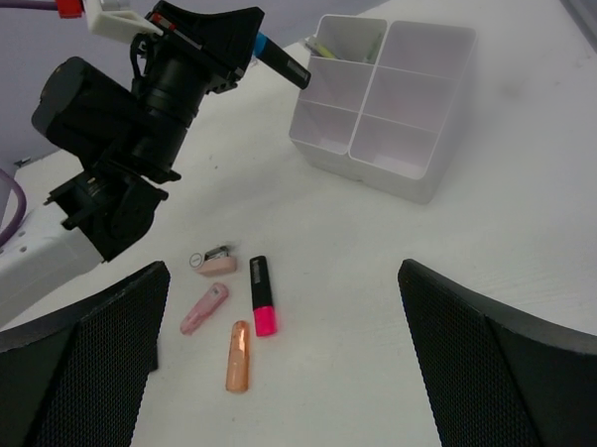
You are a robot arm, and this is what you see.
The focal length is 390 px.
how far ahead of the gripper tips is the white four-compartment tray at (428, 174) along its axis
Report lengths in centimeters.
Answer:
22.0 centimeters
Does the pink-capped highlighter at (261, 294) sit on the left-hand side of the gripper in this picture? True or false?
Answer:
True
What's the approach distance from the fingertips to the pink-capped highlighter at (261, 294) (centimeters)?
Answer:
15.9 centimeters
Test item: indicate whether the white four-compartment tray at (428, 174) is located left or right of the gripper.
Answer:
Right
